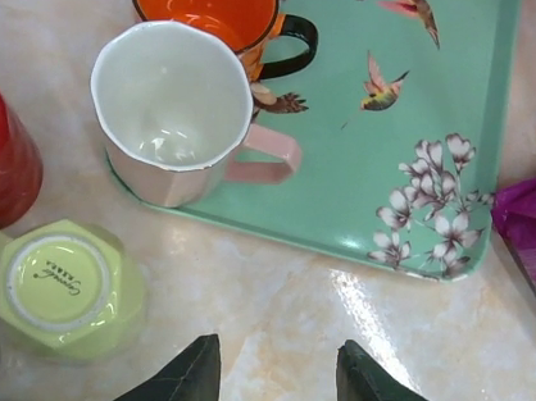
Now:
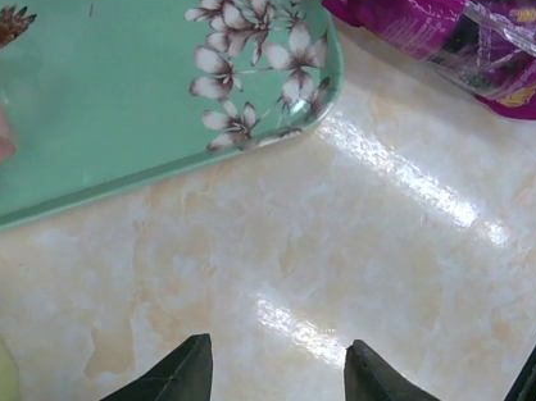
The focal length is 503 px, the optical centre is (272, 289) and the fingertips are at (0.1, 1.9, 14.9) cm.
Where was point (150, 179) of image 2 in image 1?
[317, 250]
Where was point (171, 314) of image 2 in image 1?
[276, 352]
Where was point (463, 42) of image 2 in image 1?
out of view
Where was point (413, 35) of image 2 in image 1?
out of view
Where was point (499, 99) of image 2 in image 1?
out of view
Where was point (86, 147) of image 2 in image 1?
[289, 204]
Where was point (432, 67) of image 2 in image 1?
out of view
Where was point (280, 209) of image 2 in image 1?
[390, 324]
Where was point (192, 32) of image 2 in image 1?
[397, 178]
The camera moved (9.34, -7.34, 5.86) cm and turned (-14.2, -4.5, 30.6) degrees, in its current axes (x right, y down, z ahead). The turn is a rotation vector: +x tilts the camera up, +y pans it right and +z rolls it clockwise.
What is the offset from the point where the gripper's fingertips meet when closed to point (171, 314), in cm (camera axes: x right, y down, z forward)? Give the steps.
Same point in image 1: (276, 352)
Lens distortion: small
With the camera's turn undone = (276, 352) rotated by (14.2, 4.5, -30.6) degrees = (313, 211)
Disparity in x = 313 − 171 = 142 px
Pixels from centre = 313 − 272 = 41 px
Depth = (focal length × move right − pixels from centre × move ahead) ÷ disparity = (503 × 9.34 − 41 × 5.86) ÷ 142 = (4698.02 − 240.26) ÷ 142 = 4457.76 ÷ 142 = 31.4 cm
Right of the camera = (x − centre x) × depth ÷ focal length = (171 − 272) × 31.4 ÷ 503 = -6.3 cm
Down from the camera = (y − centre y) × depth ÷ focal length = (314 − 289) × 31.4 ÷ 503 = 1.6 cm
Offset = (right, down, depth) − fingertips = (-6.3, 1.6, 31.4) − (0.1, 1.9, 14.9) = (-6.4, -0.3, 16.5) cm
Would the fingertips close on that exact spot? no
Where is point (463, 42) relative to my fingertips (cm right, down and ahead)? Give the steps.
Same point in image 1: out of view, so can't triangulate
Depth by eye ≈ 27.3 cm
Right of the camera ≈ 10.5 cm
Down from the camera ≈ -13.6 cm
Offset = (right, down, depth) − fingertips = (10.5, -13.6, 27.3) − (0.1, 1.9, 14.9) = (10.4, -15.5, 12.4) cm
Would the fingertips close on that exact spot? no
